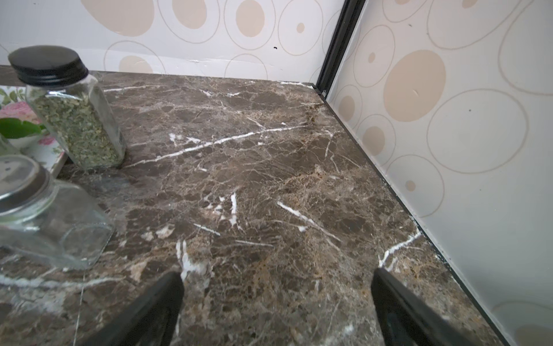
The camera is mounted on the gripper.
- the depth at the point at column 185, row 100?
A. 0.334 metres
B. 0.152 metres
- A
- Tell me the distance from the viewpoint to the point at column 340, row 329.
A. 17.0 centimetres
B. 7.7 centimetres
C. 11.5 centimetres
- A
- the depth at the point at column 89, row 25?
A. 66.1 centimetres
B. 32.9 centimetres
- B
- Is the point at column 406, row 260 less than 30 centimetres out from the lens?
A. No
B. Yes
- B
